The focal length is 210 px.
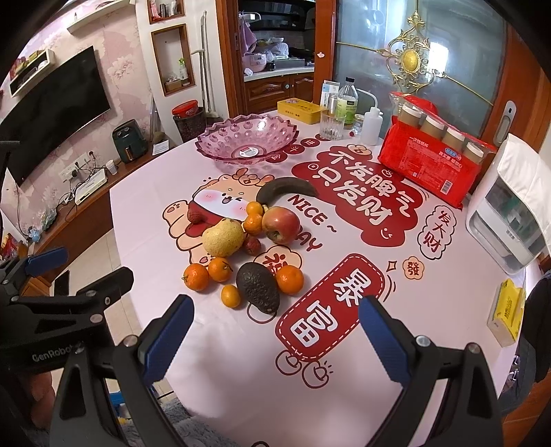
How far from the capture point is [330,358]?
0.27 meters

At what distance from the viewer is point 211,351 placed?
27.4 cm

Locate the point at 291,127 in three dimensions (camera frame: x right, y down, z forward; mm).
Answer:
(43, -305, 532)

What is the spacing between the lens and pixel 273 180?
1.457 ft

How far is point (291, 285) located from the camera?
0.30 metres

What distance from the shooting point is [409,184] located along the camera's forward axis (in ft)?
1.60

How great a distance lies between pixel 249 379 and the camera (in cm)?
25.0

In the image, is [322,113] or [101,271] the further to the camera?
[101,271]

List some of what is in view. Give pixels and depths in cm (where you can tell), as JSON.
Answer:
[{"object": "small yellow box", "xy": [506, 311]}, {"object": "dark avocado", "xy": [257, 286], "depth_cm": 28.7}, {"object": "red apple", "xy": [281, 224], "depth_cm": 34.1}, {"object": "blackened banana", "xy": [287, 188], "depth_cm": 44.9}, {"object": "white appliance", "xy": [510, 220]}, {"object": "yellow pear", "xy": [223, 238], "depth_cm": 32.2}]

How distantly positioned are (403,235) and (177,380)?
19.61 inches

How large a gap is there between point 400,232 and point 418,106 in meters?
0.34

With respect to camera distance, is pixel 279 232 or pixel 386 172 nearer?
pixel 279 232

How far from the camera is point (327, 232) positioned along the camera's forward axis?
0.40m

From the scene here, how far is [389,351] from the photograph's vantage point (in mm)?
77

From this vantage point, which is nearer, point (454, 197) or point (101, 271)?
point (454, 197)

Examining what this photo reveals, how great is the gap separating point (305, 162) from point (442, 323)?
49.8 cm

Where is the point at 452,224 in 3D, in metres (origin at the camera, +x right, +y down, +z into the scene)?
(0.458, -0.032, 0.403)

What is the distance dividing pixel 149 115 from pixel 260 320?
72.84 inches
